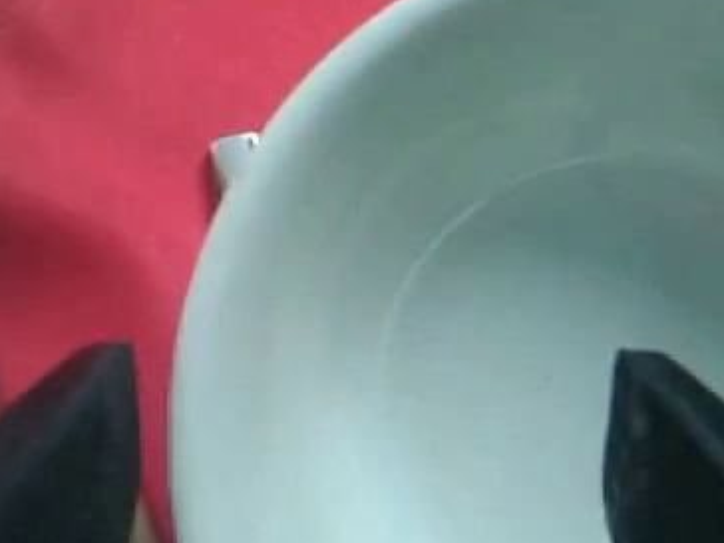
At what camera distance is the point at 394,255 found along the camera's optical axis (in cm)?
16.2

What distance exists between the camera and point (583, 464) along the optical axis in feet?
0.554

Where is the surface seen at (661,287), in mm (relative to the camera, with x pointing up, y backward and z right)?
(-3, -171, 52)

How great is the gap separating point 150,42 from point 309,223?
6.3 centimetres

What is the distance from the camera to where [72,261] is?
6.86 inches

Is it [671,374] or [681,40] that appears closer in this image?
[671,374]

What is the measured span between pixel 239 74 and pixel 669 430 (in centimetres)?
10.7

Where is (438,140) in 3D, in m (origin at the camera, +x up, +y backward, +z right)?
(0.020, -0.149, 0.012)

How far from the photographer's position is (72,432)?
97mm

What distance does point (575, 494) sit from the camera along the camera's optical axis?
168 millimetres

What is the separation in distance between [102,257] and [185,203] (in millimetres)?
17

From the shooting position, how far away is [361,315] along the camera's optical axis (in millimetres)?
160

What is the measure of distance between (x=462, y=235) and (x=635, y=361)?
60 millimetres

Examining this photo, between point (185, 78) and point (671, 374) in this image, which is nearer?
point (671, 374)

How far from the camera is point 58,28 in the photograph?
0.176 m

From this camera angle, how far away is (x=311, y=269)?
14.2 centimetres

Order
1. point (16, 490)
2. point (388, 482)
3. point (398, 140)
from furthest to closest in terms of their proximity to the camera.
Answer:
1. point (388, 482)
2. point (398, 140)
3. point (16, 490)

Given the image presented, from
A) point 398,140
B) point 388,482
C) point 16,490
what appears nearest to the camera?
point 16,490

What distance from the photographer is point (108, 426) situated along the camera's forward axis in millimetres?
108

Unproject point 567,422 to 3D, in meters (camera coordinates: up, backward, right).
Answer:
(-0.025, -0.170, 0.035)

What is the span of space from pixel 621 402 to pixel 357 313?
0.054 metres

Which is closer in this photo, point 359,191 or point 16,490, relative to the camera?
point 16,490

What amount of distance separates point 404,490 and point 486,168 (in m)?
0.054
